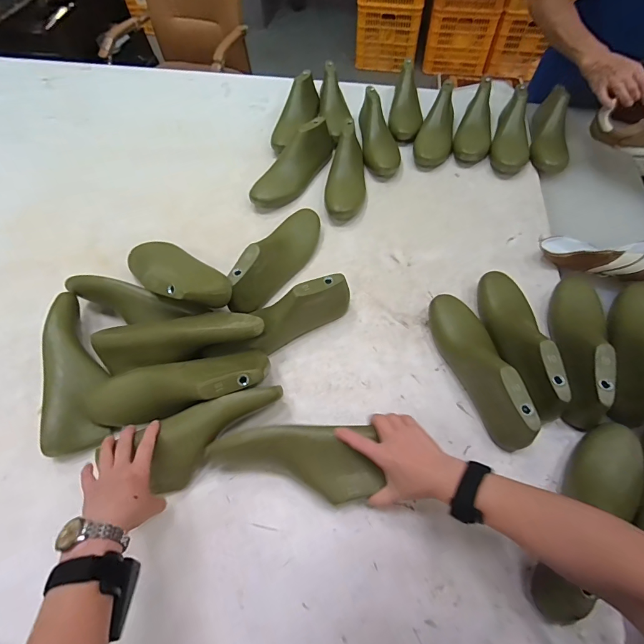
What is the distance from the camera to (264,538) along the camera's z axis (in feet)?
1.637

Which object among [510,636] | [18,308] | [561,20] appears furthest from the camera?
[561,20]

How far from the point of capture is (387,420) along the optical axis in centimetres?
49.8

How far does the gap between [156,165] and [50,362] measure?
1.808 feet

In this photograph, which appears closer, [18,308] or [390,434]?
[390,434]

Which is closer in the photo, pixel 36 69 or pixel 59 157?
pixel 59 157

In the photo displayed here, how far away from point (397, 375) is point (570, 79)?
904mm

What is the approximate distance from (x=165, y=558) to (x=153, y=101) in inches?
43.97

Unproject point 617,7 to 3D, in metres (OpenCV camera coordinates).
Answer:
(0.638, -0.676, 0.791)

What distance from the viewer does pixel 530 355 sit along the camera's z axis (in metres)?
0.535

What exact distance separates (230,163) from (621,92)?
0.861 meters

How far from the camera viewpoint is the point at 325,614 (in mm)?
448

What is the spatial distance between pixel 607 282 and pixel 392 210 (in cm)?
43.9

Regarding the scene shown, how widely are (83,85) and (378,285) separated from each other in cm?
111.0

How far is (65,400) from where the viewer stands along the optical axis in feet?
1.820

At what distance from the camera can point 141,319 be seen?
0.633 metres

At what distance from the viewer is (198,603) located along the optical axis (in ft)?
1.528

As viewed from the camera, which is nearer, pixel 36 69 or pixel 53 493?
pixel 53 493

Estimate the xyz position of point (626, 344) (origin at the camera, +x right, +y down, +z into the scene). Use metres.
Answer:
(0.476, 0.035, 0.563)

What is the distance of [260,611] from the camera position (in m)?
0.453

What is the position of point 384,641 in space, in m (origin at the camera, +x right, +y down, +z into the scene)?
(0.075, 0.381, 0.431)

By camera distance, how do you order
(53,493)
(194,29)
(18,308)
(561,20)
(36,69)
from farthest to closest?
(194,29) → (36,69) → (561,20) → (18,308) → (53,493)

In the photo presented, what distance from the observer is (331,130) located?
93.1 centimetres
